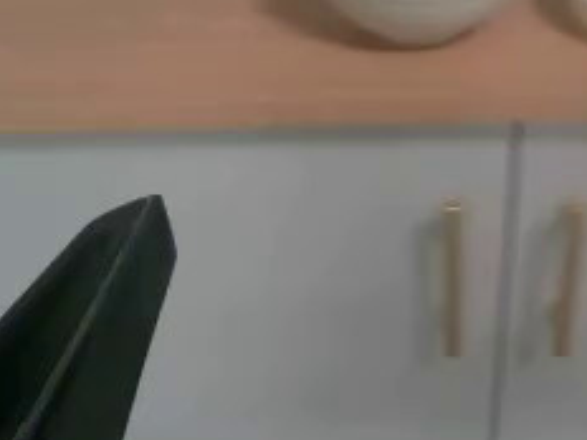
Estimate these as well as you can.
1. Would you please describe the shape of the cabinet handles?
They are straight, slim vertical bars.
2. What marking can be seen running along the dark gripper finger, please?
A thin, lighter lengthwise ridge line
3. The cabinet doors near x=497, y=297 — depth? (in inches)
21.4 in
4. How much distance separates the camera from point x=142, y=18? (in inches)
21.2 in
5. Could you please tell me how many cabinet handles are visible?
There are two cabinet handles visible.
